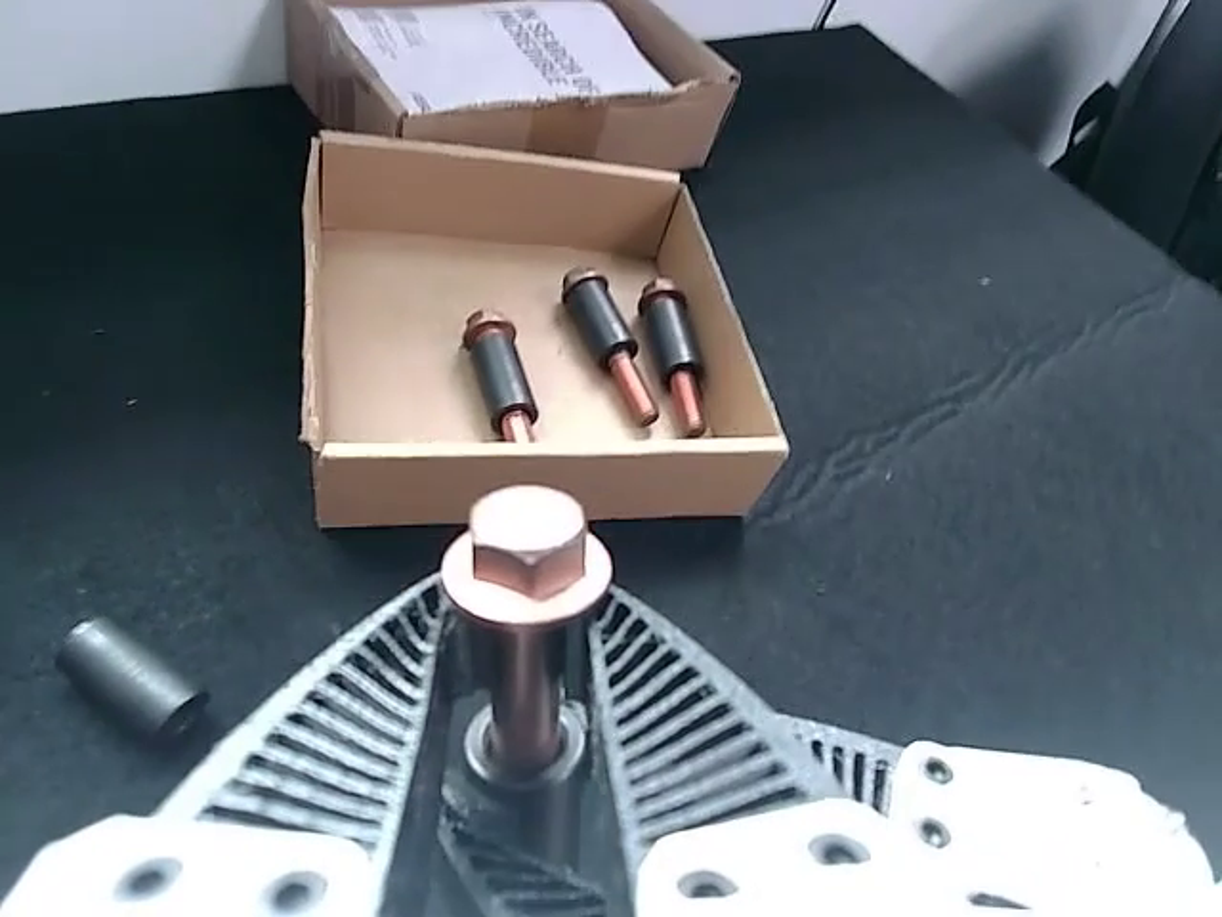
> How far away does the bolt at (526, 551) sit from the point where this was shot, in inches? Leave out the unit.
4.3
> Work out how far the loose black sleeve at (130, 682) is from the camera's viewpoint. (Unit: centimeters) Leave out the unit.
21.9
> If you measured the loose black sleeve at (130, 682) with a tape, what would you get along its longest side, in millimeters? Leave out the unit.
38
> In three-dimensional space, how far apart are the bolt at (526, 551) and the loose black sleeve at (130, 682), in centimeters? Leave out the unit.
16.0
